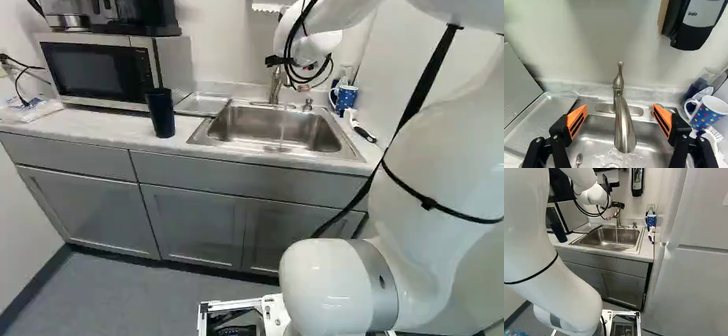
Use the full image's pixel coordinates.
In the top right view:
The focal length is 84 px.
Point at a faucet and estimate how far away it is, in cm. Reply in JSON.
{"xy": [624, 131], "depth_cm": 18.2}
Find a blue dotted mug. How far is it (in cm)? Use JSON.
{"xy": [708, 112], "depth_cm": 28.8}
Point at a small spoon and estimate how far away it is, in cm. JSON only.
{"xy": [579, 159], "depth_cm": 44.8}
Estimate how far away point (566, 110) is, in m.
0.451
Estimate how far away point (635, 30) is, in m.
0.306
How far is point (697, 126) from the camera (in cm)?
34.8
